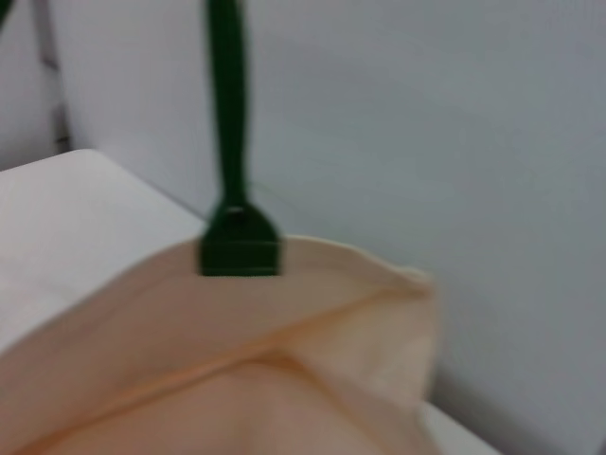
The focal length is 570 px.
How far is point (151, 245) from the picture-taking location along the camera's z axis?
646 millimetres

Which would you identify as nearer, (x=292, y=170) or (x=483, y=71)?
(x=483, y=71)

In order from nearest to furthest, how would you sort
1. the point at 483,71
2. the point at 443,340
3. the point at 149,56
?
the point at 483,71
the point at 443,340
the point at 149,56

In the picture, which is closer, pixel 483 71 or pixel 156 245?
pixel 483 71

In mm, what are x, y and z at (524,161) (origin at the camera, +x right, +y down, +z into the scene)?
(141, -44, 381)

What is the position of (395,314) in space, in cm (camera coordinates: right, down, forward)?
(7.3, 7.2, 48.5)

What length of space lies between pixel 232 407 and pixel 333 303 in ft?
0.38

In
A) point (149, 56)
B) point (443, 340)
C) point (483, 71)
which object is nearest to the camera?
point (483, 71)

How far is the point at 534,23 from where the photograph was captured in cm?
33.8

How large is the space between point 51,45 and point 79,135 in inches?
5.21

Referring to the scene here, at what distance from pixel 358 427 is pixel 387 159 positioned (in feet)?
0.69

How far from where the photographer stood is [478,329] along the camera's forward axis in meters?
0.46

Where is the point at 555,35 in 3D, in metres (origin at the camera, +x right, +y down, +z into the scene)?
(0.141, -0.111, 0.333)

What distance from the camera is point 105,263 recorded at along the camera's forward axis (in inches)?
24.12

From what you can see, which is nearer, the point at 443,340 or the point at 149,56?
the point at 443,340

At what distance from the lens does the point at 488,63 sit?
0.37 metres

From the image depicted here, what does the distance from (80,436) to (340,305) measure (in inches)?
8.75

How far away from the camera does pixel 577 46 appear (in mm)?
327

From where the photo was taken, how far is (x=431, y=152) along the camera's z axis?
0.43 metres

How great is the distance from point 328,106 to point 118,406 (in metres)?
0.30

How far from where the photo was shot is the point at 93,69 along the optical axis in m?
0.77

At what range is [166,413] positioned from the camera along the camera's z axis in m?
0.44

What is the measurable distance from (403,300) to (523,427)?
0.450 feet
